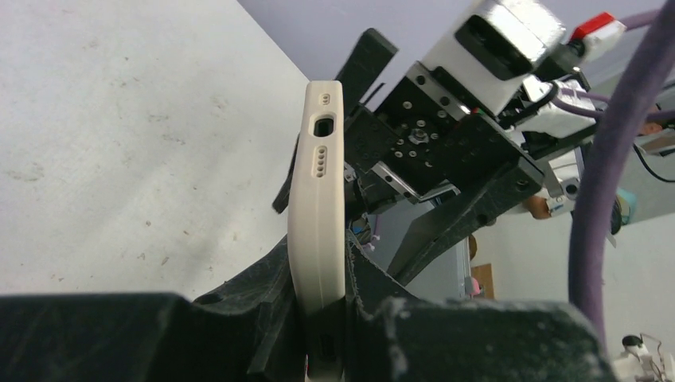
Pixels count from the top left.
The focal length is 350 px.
the spot at (255, 150) vs the spot at (271, 364) nearer:
The spot at (271, 364).
the spot at (44, 146) vs the spot at (313, 284) nearer:
The spot at (313, 284).
the spot at (122, 72) vs the spot at (69, 137) nearer:
The spot at (69, 137).
lens-to-spot at (80, 33) distance:
40.0 cm.
d(the spot at (44, 146), the spot at (313, 284)):
37.9 cm.
line length the spot at (271, 364) to the spot at (80, 33):
49.5 cm.
